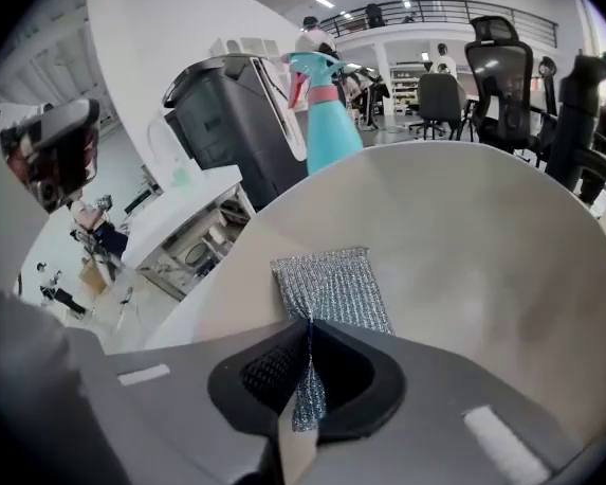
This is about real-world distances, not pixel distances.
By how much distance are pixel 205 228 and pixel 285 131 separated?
2.642 ft

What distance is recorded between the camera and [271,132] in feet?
2.801

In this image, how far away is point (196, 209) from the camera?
1.507 ft

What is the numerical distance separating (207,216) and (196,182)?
20.0 centimetres

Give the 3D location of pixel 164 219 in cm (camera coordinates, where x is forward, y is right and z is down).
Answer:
(39.3, -41.3, -6.6)

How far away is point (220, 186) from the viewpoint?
506 millimetres

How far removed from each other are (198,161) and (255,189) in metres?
0.465

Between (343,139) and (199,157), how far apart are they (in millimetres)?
1118

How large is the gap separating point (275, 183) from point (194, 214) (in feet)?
2.006

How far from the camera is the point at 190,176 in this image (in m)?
0.614

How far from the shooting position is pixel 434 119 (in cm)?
96.4

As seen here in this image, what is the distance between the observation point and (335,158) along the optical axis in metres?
0.161

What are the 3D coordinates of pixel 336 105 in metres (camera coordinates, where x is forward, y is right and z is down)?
(0.139, 0.035, -0.149)

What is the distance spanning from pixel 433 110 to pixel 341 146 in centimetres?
170.6

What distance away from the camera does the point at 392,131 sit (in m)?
2.255

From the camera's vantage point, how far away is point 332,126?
0.487ft

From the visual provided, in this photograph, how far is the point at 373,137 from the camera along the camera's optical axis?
2202 mm

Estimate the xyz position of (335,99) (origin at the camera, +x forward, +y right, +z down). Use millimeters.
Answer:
(137, 34, -157)
